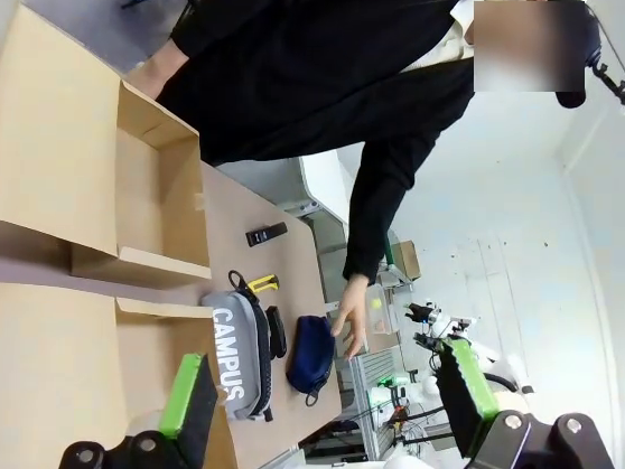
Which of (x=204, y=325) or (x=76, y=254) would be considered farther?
(x=204, y=325)

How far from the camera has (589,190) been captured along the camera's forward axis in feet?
9.025

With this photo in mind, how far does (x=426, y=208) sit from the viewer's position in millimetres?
3479

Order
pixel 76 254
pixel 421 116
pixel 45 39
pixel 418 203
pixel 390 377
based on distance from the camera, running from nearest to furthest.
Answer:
pixel 45 39 < pixel 76 254 < pixel 421 116 < pixel 390 377 < pixel 418 203

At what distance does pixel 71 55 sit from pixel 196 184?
28.2cm

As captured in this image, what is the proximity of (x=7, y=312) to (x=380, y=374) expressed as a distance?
2236mm

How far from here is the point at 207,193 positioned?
0.778 meters

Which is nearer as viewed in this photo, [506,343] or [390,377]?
[390,377]

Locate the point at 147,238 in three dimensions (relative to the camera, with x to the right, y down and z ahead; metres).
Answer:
(-0.247, 0.005, 0.574)

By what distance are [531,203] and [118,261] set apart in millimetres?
3518

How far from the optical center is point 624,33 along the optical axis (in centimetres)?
168.9

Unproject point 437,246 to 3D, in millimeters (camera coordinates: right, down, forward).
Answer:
(1068, 100, 3367)

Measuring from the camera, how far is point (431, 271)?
131.43 inches

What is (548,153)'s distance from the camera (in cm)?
318.2

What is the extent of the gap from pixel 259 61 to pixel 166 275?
0.441 meters

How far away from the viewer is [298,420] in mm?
868

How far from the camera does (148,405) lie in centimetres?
48.3

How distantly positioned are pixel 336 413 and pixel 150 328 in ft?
2.457

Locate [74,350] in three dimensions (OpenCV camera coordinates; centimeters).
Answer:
(-21.3, 10.2, 31.0)

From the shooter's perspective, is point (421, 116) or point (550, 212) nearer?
point (421, 116)

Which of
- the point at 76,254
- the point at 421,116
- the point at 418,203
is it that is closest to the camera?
the point at 76,254

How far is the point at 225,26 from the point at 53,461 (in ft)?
2.246

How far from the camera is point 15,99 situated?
11.31 inches
